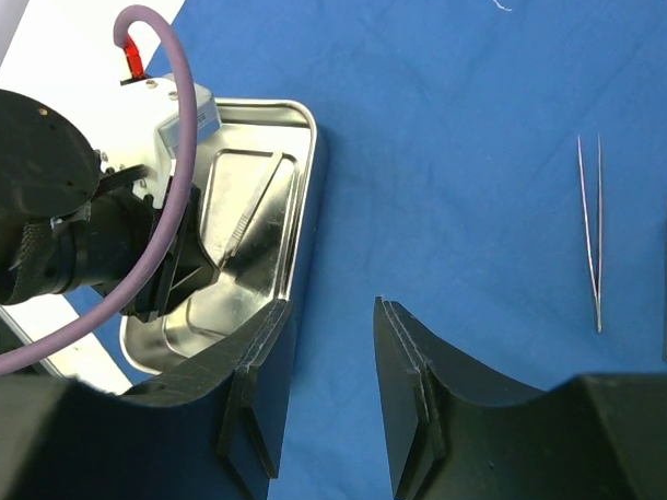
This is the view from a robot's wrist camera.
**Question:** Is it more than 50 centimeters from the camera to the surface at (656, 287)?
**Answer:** No

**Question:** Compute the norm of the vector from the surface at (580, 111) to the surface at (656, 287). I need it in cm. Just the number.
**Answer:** 12.6

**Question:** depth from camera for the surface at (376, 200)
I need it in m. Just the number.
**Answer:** 0.343

